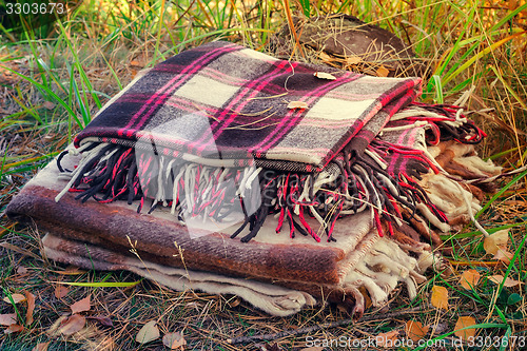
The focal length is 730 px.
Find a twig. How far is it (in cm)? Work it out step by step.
Location: (317, 328)
Endpoints: (229, 343), (421, 309)
Span in pixels = √((421 - 229)² + (343 - 309)²) = 195 px
True span ≈ 23.2 cm
Depth = focal length · true span / span in pixels = 730 · 23.2 / 195 = 86.9 cm
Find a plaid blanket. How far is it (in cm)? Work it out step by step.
Location: (258, 142)
Endpoints: (75, 139), (476, 139)
Span in pixels = 476 - 75 = 401 px
True span ≈ 52.8 cm
Depth = focal length · true span / span in pixels = 730 · 52.8 / 401 = 96.1 cm
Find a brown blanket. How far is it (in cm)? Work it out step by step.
Location: (219, 251)
Endpoints: (11, 216), (422, 279)
Span in pixels = √((422 - 11)² + (279 - 216)²) = 416 px
True span ≈ 51.4 cm
Depth = focal length · true span / span in pixels = 730 · 51.4 / 416 = 90.2 cm
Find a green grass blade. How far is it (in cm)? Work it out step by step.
Location: (101, 284)
Endpoints: (52, 281), (140, 281)
Span in pixels = 140 - 52 = 88 px
True span ≈ 11.2 cm
Depth = focal length · true span / span in pixels = 730 · 11.2 / 88 = 92.9 cm
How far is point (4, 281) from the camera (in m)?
0.957
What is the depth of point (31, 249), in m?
1.012
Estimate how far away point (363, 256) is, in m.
0.885
